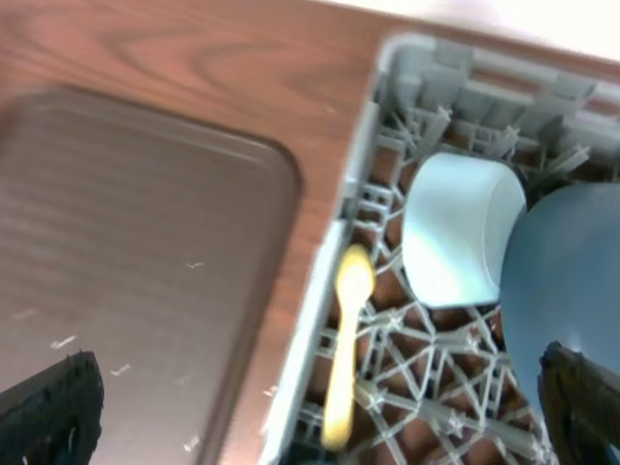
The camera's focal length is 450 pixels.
The camera sees the surface at (166, 386) at a depth of fifteen inches.
The camera sees the surface at (608, 355) at a depth of eleven inches.
The camera sees the surface at (184, 283) at a depth of sixteen inches.
The camera sees the surface at (579, 179) at a depth of sixteen inches.
The camera sees the surface at (362, 54) at a depth of eighteen inches.
The camera sees the surface at (454, 126) at a depth of sixteen inches.
The camera depth at the surface at (26, 93) is seventeen inches.
